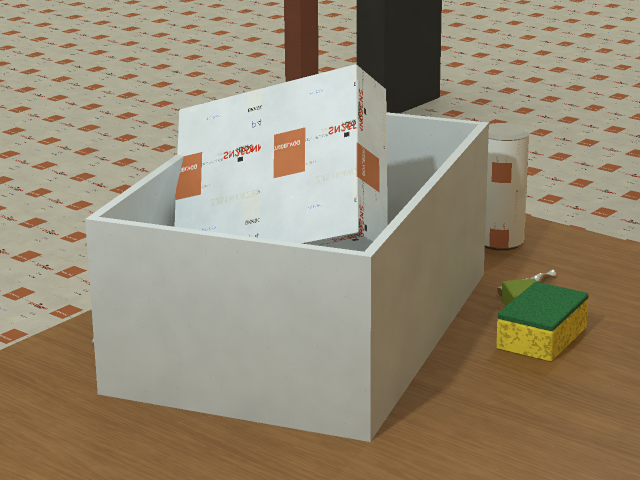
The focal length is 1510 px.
Let me know the depth of the sponge located at (x=542, y=321). I need it in m. Leave out the unit.
1.41
Tell me whether pixel (x=581, y=111) is closer to the camera than the can located at (x=506, y=186). Yes or no?
no
Is pixel (x=344, y=265) nearer to the point the photo was taken from than pixel (x=264, y=21)? Yes or no?
yes
Range to the box located at (x=289, y=162) in m? Leave out the unit.
1.39
Distance of pixel (x=428, y=169) from the lens in m? Leave out the unit.
1.58
